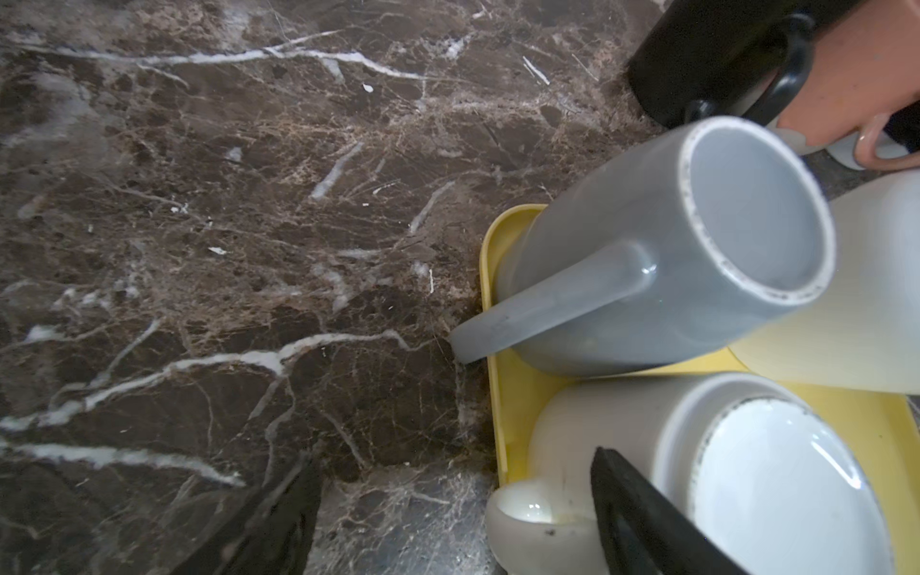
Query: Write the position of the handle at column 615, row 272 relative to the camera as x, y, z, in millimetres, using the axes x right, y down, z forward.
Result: (44, -4, 90)
